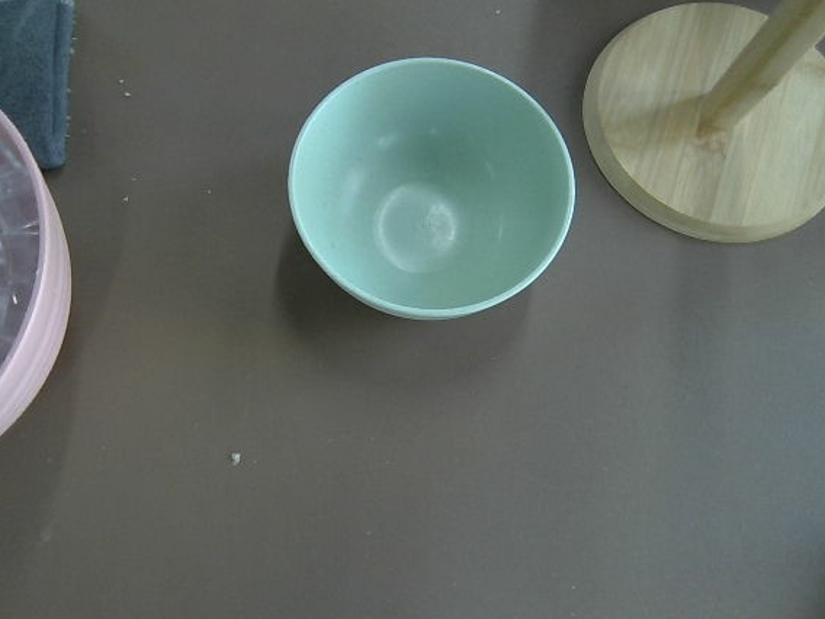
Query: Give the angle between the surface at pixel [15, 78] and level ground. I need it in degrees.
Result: 12 deg
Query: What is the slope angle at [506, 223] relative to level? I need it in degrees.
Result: 49 deg
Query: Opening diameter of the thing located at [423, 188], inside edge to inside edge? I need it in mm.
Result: 125 millimeters
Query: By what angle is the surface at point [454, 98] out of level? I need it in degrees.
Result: 53 deg
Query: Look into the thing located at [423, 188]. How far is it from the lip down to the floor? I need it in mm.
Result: 46 millimeters
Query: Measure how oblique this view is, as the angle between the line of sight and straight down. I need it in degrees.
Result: 17 deg
